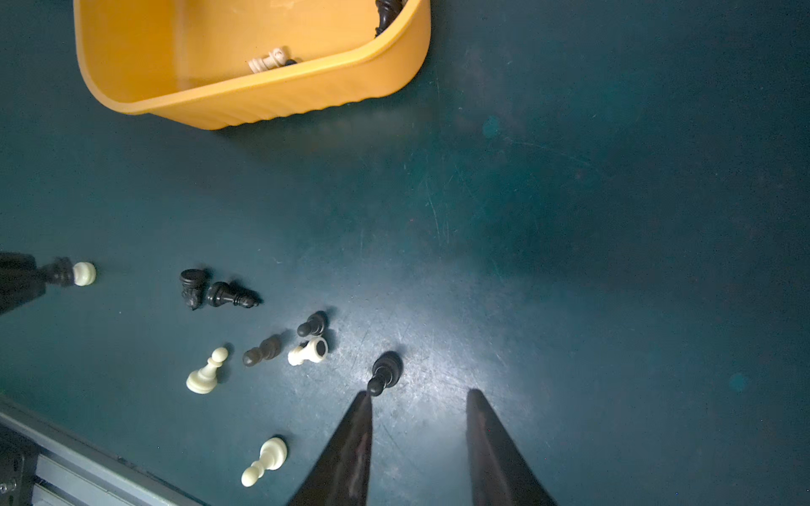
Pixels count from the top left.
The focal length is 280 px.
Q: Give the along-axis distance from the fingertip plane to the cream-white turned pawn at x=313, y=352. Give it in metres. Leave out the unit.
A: 0.095
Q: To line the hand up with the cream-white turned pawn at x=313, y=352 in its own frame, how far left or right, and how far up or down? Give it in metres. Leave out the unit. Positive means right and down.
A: [-0.074, 0.072]
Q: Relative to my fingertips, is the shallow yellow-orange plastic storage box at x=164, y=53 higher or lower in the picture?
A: Higher
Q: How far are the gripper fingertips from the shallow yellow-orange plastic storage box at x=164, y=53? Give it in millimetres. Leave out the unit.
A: 320
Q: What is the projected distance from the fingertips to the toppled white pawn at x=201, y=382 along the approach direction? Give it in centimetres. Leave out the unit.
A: 10.1
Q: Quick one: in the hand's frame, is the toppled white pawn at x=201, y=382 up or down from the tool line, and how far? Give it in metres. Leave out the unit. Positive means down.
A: 0.111
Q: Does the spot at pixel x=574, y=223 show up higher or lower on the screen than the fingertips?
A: Higher
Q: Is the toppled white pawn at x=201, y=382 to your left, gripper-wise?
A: Yes
